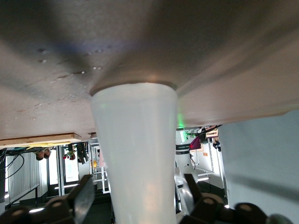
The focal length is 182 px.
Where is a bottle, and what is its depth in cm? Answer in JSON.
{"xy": [135, 140], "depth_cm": 13.2}
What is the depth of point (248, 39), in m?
0.078
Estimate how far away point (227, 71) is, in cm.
11.8
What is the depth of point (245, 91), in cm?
19.3
